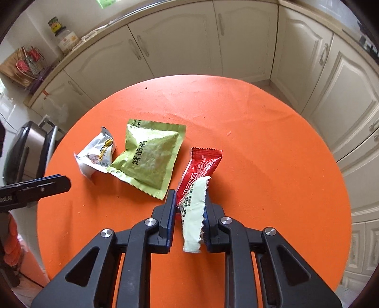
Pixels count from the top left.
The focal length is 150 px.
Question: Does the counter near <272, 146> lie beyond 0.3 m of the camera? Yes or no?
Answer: No.

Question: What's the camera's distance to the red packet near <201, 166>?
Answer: 11.5 cm.

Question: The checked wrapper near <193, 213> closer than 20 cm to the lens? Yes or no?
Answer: Yes.

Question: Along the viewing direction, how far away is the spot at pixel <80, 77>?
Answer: 55.6 cm.

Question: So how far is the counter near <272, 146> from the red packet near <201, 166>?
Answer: 7.1 cm.

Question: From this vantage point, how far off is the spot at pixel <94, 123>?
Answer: 20.1 cm.

